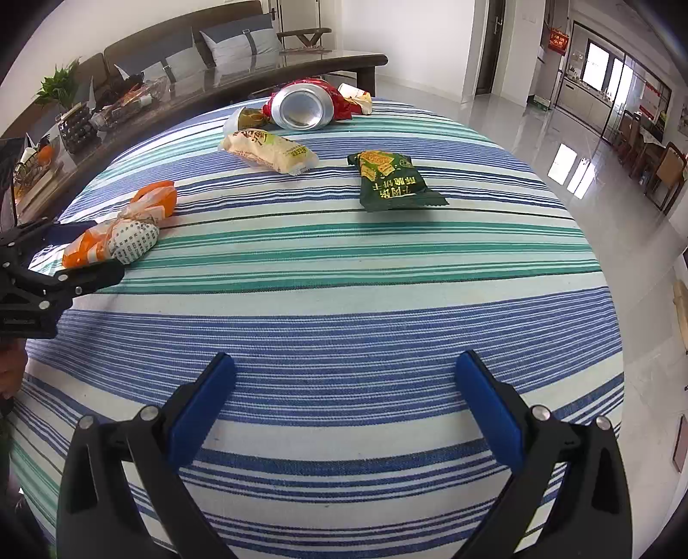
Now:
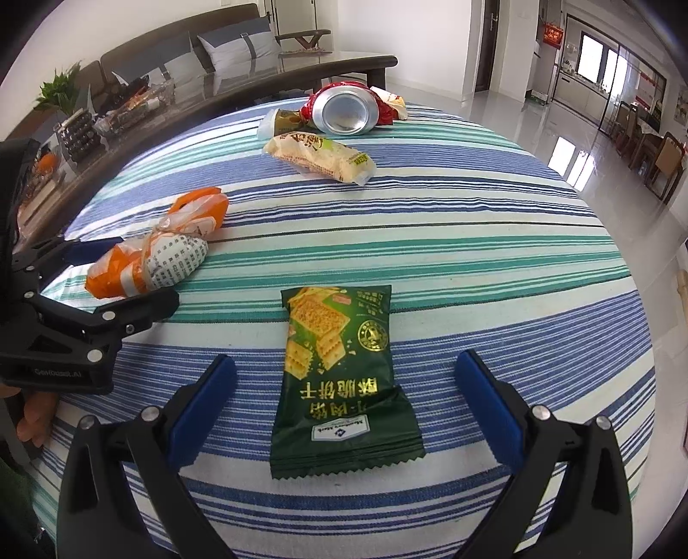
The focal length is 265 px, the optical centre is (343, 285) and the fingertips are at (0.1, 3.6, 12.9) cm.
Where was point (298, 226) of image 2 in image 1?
[234, 214]
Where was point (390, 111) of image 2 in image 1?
[349, 106]
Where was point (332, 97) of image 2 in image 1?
[288, 94]
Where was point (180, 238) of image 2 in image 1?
[135, 223]
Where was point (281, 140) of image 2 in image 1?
[234, 137]
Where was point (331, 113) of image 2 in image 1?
[287, 110]
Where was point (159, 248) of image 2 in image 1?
[118, 232]
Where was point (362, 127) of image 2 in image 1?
[316, 122]
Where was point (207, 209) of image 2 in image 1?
[159, 199]
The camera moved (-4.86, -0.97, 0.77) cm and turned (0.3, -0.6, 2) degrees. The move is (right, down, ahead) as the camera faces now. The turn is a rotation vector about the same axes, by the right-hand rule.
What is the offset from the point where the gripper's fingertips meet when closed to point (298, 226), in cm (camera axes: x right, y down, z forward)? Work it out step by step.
In image 1: (234, 214)
Lens distortion: too large to triangulate
Depth ≈ 16.5 cm
Right of the camera = (x - centre x) × depth / focal length = (298 - 343) × 16.5 / 265 = -2.8 cm
Down from the camera = (y - centre y) × depth / focal length = (226 - 285) × 16.5 / 265 = -3.7 cm
Offset = (right, down, depth) - fingertips = (-2.8, -3.7, 16.5) - (0.1, 3.6, 12.9) = (-2.9, -7.3, 3.6) cm
Between the fingers? no
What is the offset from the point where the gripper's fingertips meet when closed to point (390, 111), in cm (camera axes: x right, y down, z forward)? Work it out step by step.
In image 1: (349, 106)
Lens distortion: too large to triangulate
Depth ≈ 23.7 cm
Right of the camera ≈ 5.1 cm
Down from the camera ≈ -18.7 cm
Offset = (right, down, depth) - fingertips = (5.1, -18.7, 23.7) - (0.1, 3.6, 12.9) = (5.0, -22.3, 10.8) cm
Between the fingers? no
